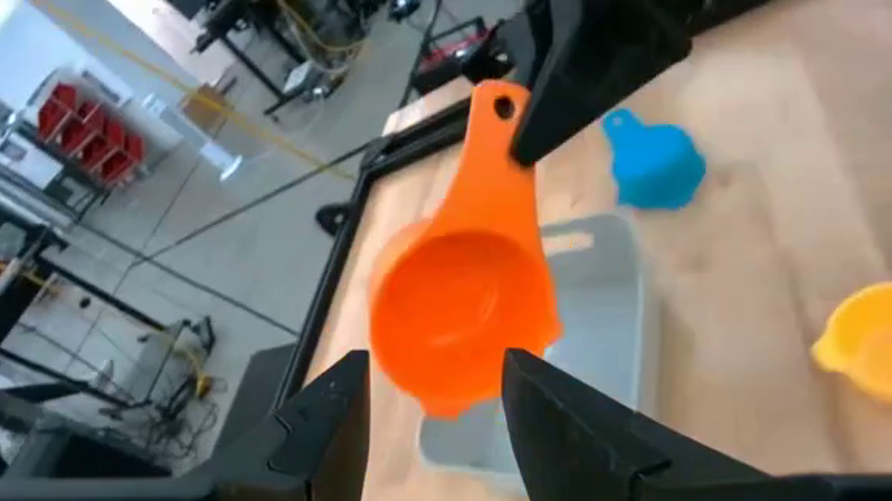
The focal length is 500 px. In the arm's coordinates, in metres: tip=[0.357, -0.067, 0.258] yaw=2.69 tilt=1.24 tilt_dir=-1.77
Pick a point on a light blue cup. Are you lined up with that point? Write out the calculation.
Light blue cup: pixel (655, 155)
Where the gripper would land if lowered vertically: below the picture
Gap right in the picture ~ 0.091 m
Gap up in the picture ~ 0.304 m
Picture right, in the arm's axes = (cos(yaw), sin(yaw)) = (cos(2.69), sin(2.69)) = (-0.900, 0.436)
Picture up, in the arm's axes = (-sin(yaw), cos(yaw)) = (-0.436, -0.900)
Move = gap right * picture right + gap up * picture up = 0.091 * (-0.900, 0.436) + 0.304 * (-0.436, -0.900) = (-0.214, -0.234) m
Target = tip + move = (0.357, -0.067) + (-0.214, -0.234) = (0.143, -0.301) m
Length of the move = sqrt((-0.214)**2 + (-0.234)**2) = 0.317 m
Lined up (within 0.02 m)? 0.317 >= 0.02, so no
